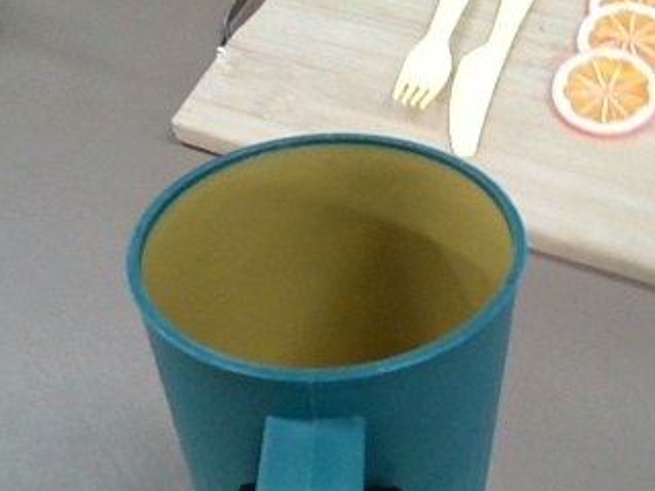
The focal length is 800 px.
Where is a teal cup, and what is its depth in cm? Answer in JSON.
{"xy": [323, 280], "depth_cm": 20.0}
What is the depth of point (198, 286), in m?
0.182
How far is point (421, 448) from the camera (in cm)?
15.2
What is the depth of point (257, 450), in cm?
14.9
